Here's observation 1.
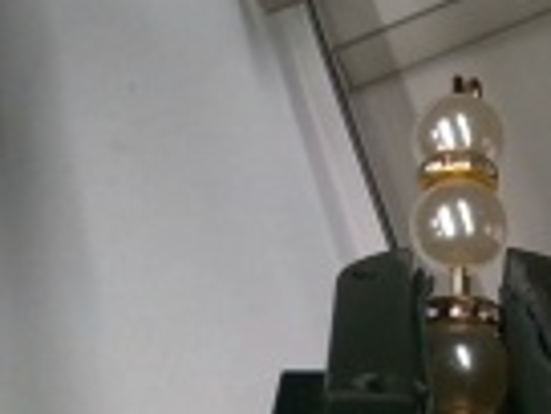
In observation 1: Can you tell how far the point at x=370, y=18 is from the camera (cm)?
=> roughly 20.9 cm
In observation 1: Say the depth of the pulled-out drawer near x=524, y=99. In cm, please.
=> roughly 19.2 cm
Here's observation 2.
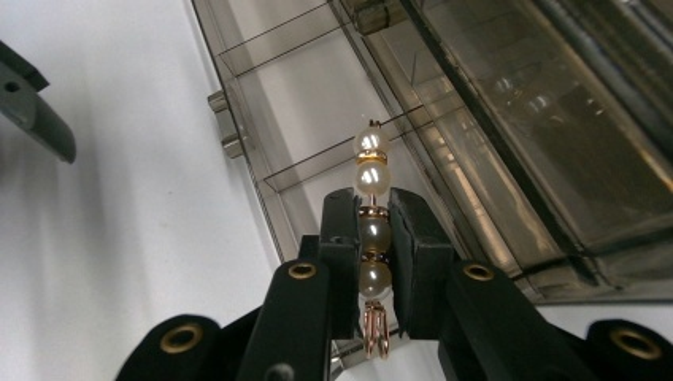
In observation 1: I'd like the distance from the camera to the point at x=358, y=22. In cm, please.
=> roughly 21.0 cm
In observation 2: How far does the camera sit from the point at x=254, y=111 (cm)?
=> roughly 17.7 cm
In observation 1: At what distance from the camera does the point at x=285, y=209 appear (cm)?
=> roughly 19.8 cm
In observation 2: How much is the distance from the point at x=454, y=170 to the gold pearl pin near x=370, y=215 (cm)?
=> roughly 7.2 cm
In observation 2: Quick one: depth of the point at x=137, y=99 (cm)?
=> roughly 19.1 cm
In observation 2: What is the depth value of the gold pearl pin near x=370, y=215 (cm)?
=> roughly 9.1 cm
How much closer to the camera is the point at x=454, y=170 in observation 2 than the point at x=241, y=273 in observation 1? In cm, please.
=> 4.8 cm
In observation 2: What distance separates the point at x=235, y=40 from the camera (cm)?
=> roughly 19.4 cm
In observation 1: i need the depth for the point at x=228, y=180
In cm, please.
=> roughly 20.5 cm
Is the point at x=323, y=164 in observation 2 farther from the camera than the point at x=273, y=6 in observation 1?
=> no
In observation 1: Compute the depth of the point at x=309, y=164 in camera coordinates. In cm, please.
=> roughly 20.1 cm
